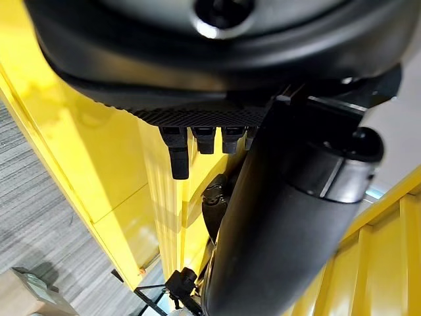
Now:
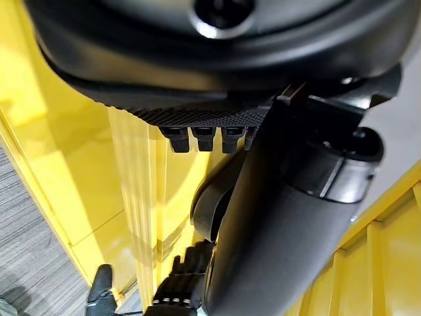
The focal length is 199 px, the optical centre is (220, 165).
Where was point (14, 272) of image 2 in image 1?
[40, 249]
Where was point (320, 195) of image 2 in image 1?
on the gripper
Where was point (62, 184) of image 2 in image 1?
[80, 163]
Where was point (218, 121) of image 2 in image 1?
on the gripper
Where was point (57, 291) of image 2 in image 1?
[82, 266]
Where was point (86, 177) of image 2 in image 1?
[103, 156]
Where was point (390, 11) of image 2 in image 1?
on the gripper
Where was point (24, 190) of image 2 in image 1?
[43, 170]
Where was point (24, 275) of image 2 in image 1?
[50, 252]
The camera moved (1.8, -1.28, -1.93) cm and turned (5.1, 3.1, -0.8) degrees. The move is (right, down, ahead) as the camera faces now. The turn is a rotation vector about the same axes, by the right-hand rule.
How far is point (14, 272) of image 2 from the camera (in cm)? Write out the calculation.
Match in image 1: (40, 249)
Lens distortion: too large to triangulate
Depth by eye ≈ 67.8 cm
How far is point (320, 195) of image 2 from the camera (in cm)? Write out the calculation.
Match in image 1: it moves with the camera, so can't triangulate
Depth by eye ≈ 5.0 cm
